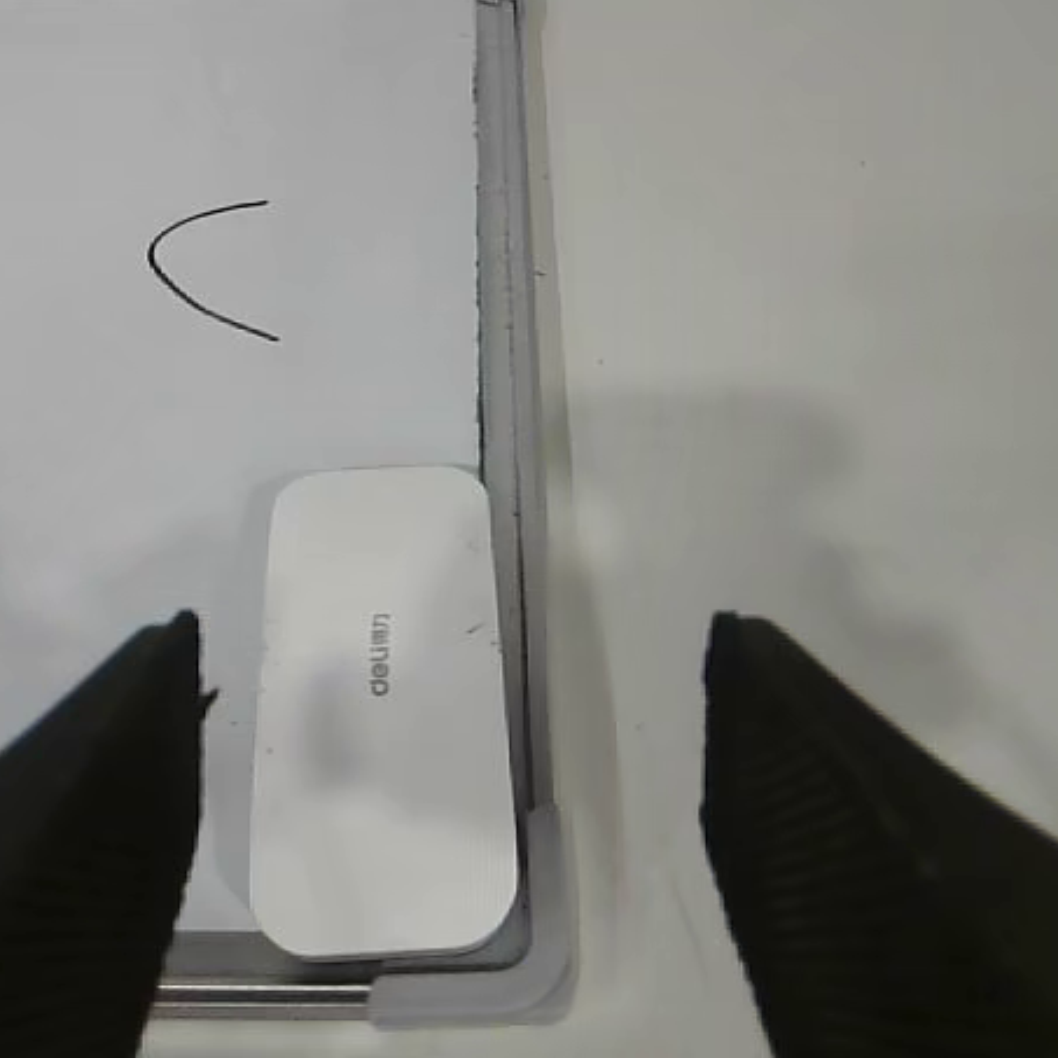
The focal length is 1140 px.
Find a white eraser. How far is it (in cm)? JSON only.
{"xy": [381, 713], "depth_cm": 27.9}
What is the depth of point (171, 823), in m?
0.108
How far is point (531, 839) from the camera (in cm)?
28.7
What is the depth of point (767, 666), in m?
0.104
